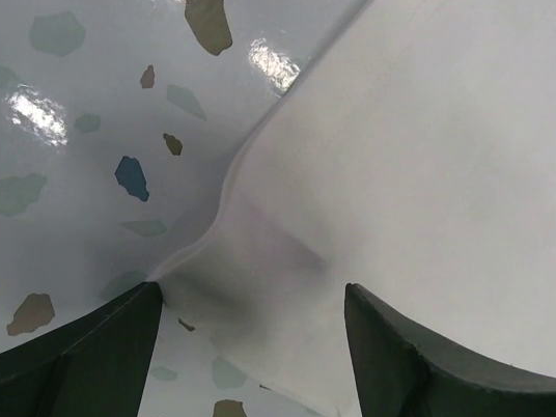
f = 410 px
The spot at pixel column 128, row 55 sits 122 mm from the camera.
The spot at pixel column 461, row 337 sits 192 mm from the camera.
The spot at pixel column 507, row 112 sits 158 mm from the camera.
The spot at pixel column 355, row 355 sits 127 mm from the camera.
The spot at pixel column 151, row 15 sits 120 mm from the camera.
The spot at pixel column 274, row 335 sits 165 mm from the camera.
